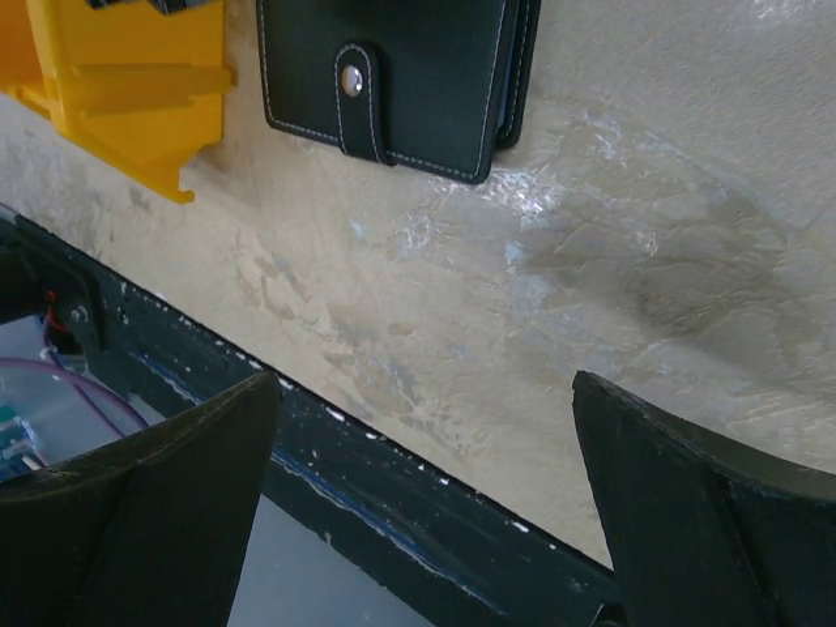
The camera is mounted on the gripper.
If this picture were projected onto a screen, which side would the yellow plastic bin at [128, 79] be on for the audience in front: left or right?

Left.

To keep a napkin apart from the yellow plastic bin at [128, 79], which side of the photo, right or left, should it be placed on?

Right.

